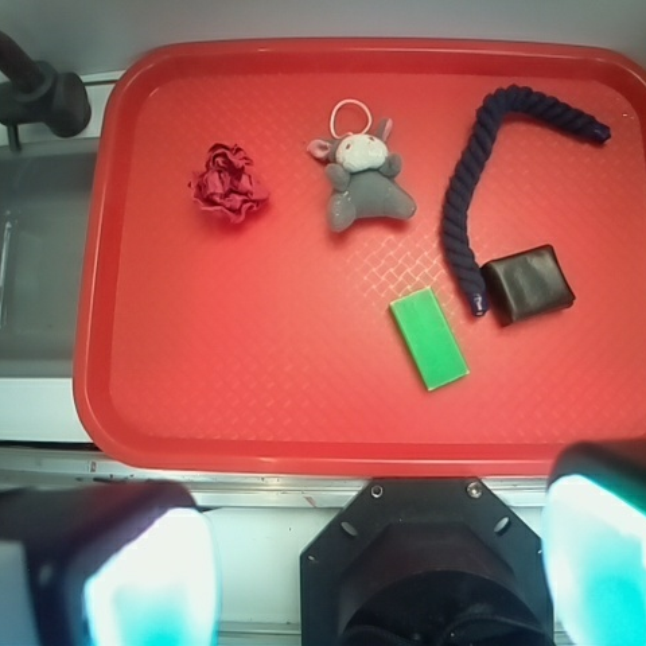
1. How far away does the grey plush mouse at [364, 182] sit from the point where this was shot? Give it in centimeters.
27.8
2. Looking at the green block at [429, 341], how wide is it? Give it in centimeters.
3.0
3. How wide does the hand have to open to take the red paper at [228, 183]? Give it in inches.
1.7
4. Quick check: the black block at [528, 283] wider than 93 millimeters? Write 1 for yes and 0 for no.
0
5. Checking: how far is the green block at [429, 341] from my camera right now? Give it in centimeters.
28.6
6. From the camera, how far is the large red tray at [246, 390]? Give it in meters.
0.294
